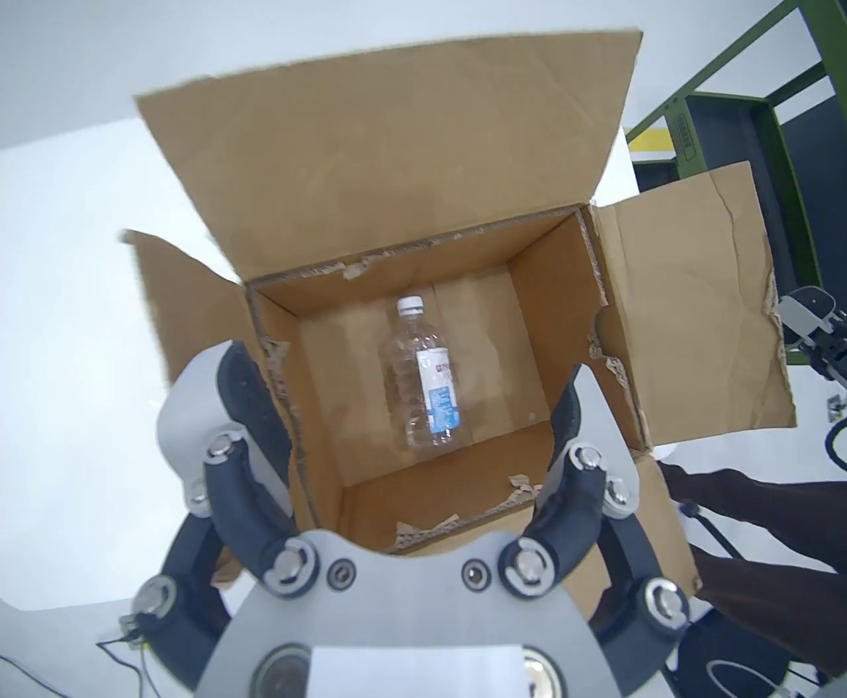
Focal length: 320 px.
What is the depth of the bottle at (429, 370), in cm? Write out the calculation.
True size: about 6.3 cm
Edges: (394, 377), (450, 367)
Size in the image = sqrt((450 - 394)^2 + (377 - 367)^2) = 57 px
Distance from the camera = focal length * true size / size in the image = 320 * 6.3 / 57 = 35.4 cm
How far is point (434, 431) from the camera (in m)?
0.34
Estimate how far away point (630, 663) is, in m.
0.05
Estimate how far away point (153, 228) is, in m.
0.37
